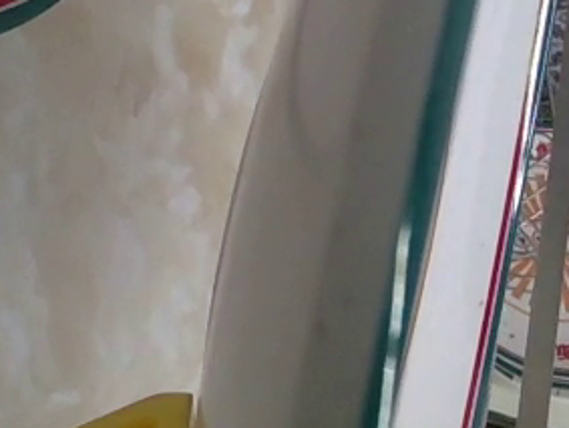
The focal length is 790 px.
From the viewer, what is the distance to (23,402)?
0.723ft

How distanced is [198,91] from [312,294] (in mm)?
246

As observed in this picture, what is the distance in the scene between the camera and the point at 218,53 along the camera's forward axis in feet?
0.999

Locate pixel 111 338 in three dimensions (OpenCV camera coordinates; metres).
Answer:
(-0.056, 0.040, 0.257)

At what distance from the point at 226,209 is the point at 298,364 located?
0.268 metres

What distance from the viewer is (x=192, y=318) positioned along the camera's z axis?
0.996ft

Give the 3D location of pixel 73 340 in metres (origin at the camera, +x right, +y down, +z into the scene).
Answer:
(-0.064, 0.038, 0.239)

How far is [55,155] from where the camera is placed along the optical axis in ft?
0.731

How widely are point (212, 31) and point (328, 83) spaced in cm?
24.7

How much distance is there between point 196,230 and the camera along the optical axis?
29.9cm

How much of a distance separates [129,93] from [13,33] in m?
0.055

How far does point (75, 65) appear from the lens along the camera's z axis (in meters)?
0.227

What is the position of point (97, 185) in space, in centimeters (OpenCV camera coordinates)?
(-5.8, -0.9, 24.2)

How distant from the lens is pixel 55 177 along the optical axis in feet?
0.734

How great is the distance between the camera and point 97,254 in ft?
0.806

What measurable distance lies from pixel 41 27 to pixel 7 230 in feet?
0.187

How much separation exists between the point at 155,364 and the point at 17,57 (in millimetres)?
125

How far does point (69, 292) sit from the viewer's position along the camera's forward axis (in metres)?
0.235
